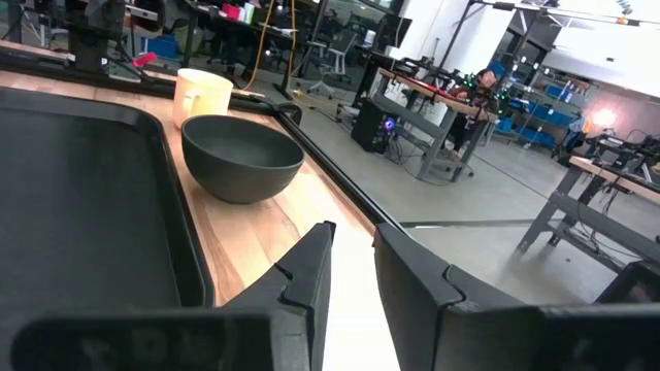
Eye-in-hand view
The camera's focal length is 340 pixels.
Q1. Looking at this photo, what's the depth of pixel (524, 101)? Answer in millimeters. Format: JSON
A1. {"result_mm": 4774}

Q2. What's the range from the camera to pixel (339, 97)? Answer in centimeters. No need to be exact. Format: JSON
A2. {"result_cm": 482}

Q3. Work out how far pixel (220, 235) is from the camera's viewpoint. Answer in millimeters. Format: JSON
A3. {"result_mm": 341}

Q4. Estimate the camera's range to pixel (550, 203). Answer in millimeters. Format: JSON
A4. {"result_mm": 2455}

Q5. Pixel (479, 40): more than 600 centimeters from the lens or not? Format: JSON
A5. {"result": false}

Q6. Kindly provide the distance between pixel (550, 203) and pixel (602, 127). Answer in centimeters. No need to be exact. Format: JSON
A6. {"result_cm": 288}

